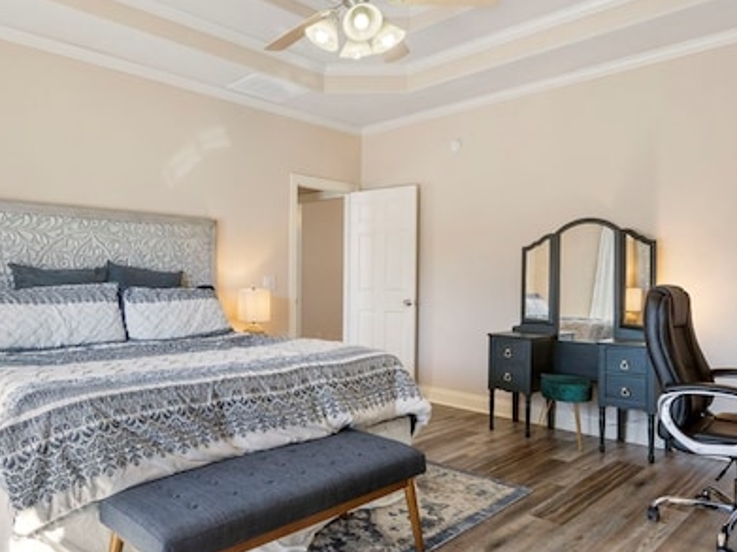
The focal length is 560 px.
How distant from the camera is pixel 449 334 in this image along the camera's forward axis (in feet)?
17.1

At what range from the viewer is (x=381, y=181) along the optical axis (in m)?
5.79

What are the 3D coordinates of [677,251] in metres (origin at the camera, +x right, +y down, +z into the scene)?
(2.09, -0.17, 4.09)

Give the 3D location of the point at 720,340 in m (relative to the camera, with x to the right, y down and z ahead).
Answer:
(2.27, 0.42, 3.92)

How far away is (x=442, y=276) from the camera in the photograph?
17.4 ft

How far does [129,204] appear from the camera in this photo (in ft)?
13.2

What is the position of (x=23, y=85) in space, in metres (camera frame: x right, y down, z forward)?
(-2.28, -1.26, 3.48)

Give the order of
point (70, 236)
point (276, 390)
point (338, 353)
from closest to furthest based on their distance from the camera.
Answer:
point (276, 390), point (338, 353), point (70, 236)

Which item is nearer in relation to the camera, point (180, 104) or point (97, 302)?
point (97, 302)

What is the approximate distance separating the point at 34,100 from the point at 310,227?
4496 mm

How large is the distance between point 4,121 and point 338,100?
268cm

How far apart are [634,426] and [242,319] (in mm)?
3025

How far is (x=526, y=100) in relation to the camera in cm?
478

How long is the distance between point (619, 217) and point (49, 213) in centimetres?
403

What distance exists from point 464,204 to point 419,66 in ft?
4.09

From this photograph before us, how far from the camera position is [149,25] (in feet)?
11.7

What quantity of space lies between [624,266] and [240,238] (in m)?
2.99

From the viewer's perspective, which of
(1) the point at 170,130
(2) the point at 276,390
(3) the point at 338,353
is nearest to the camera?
(2) the point at 276,390

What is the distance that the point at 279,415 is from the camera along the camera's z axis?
2375mm

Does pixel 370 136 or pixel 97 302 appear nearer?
pixel 97 302

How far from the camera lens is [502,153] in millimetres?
4922

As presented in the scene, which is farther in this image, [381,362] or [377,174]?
[377,174]

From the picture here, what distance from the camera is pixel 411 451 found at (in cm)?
239
